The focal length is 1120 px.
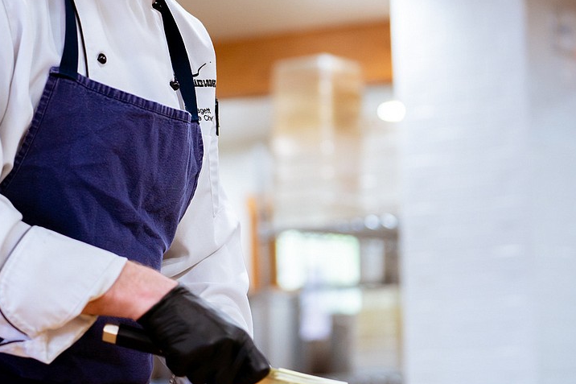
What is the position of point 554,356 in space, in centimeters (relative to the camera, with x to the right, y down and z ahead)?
(124, 76, 523)

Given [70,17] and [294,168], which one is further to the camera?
[294,168]

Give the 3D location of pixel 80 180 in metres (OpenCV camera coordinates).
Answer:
(-0.28, -0.02, 1.50)

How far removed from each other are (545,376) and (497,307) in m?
0.38

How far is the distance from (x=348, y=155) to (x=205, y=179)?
175 inches

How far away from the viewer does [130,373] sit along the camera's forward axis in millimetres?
1587

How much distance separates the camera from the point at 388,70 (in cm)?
638

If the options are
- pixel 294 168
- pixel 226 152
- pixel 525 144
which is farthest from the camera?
pixel 226 152

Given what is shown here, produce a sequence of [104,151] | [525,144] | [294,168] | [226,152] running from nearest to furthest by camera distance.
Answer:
[104,151]
[525,144]
[294,168]
[226,152]

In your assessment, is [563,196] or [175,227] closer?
[175,227]

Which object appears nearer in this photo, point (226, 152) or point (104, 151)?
point (104, 151)

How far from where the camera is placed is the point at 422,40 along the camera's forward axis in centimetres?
557

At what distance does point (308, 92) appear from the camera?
6176 mm

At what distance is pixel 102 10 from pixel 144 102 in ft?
0.54

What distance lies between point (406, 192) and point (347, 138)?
83cm

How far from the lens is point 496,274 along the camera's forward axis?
205 inches

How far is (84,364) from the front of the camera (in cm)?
150

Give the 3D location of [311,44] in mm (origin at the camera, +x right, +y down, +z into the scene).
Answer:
(141, -871, 6598)

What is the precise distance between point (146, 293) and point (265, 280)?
6.48 m

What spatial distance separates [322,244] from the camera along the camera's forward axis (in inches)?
404

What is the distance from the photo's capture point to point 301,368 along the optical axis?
27.6 ft

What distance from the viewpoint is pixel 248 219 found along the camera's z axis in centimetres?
1120

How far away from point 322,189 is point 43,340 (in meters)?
5.05
